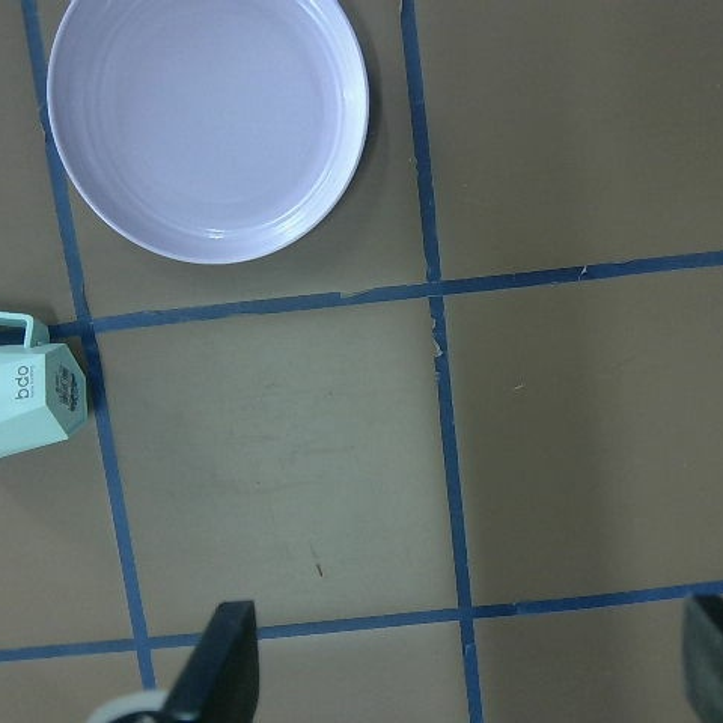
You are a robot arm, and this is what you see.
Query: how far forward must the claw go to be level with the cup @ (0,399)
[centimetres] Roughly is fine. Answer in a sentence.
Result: The fingertips would draw level with the cup @ (0,399) after a forward move of 27 centimetres.
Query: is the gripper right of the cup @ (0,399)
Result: Yep.
